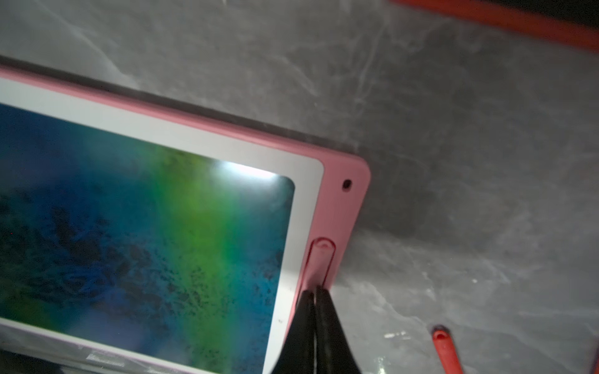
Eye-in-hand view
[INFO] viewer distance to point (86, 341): 15.4 centimetres
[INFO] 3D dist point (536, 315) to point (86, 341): 27.8 centimetres
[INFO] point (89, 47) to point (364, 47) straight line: 8.6 centimetres
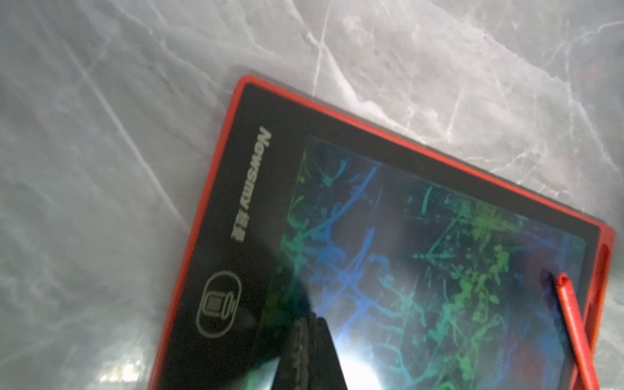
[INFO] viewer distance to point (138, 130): 8.2 centimetres
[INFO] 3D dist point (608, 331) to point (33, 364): 26.7 centimetres
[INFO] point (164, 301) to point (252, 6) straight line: 9.7 centimetres
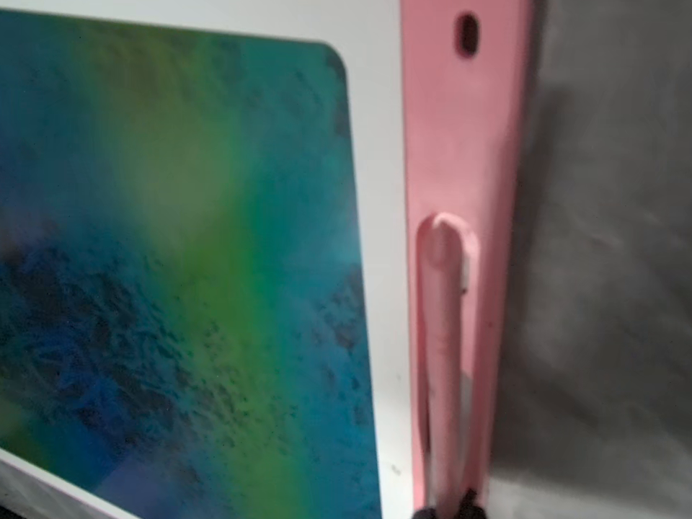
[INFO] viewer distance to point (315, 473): 12.8 centimetres
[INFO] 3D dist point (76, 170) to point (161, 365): 5.1 centimetres
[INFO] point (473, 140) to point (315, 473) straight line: 9.5 centimetres
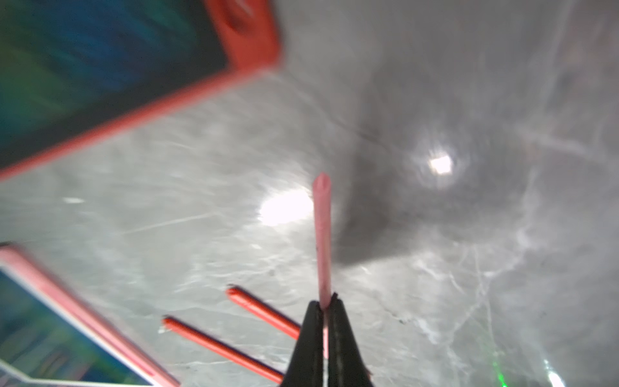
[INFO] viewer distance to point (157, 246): 12.4 centimetres
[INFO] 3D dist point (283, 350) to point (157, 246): 10.8 centimetres
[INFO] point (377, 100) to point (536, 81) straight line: 4.4 centimetres
